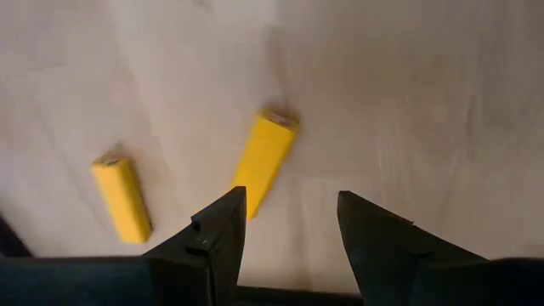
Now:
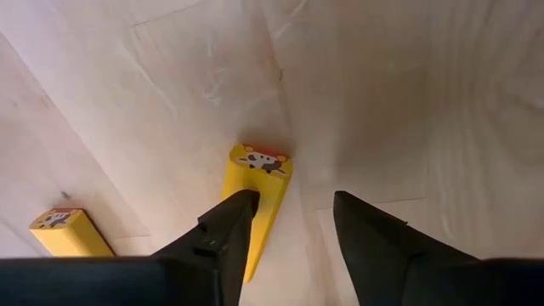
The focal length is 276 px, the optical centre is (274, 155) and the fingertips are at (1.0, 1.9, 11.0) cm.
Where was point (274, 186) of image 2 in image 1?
[283, 140]
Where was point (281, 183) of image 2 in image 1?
[288, 139]
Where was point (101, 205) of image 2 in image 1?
[145, 156]
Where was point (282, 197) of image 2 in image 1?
[286, 152]
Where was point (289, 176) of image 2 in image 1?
[294, 135]
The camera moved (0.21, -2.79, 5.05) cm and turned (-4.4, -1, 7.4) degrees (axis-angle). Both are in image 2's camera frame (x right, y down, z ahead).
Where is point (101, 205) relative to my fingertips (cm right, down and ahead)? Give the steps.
Same point in image 1: (145, 156)
Lens distortion: small
Corrected for the turn = (145, 156) rotated by (4.4, 1, -7.4) degrees = (151, 151)
Parallax in y = 151 - 205 = -54 px
Pixels from centre = 151 - 155 = -4 px
Depth = (focal length * move down - pixels from centre * move ahead) / parallax = (276 * (-2.79) - (-4) * 5.05) / (-54) = (-770.04 - (-20.2)) / (-54) = -749.84 / (-54) = 13.9 cm
Right of the camera = (x - centre x) * depth / focal length = (101 - 274) * 13.9 / 276 = -8.7 cm
Down from the camera = (y - centre y) * depth / focal length = (205 - 155) * 13.9 / 276 = 2.5 cm
Offset = (right, down, depth) - fingertips = (-8.7, 2.5, 13.9) - (1.0, 1.9, 11.0) = (-9.7, 0.6, 2.9) cm
If I closed now, would that point be between the fingertips? no
